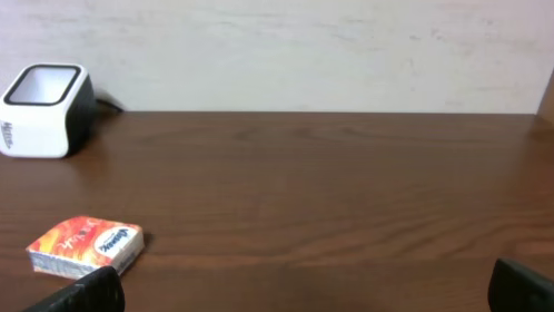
Which is nearer to us in this shot, the spot at pixel (295, 13) or the spot at pixel (32, 274)?
=> spot at pixel (32, 274)
I want to know how far the spot at pixel (543, 161) is from the camera. Answer in centimetres. Leave out the unit.
=> 48.2
what is distance between the spot at pixel (295, 13) and the spot at pixel (543, 161)
Answer in centimetres. Leave out the unit.
=> 41.3
The spot at pixel (275, 231) and the spot at pixel (339, 294): which one is nearer to the camera?
=> spot at pixel (339, 294)
The spot at pixel (209, 193) is how far from the camera? Answer in centimetres. Leave out the unit.
=> 40.5
Distance of the spot at pixel (285, 177) from the lens? Answer in centimetres. Leave out the unit.
=> 43.5
What's the 3D distance the spot at pixel (209, 193) to the spot at pixel (32, 274)? Answer in centimetres. Leave out the unit.
=> 17.1
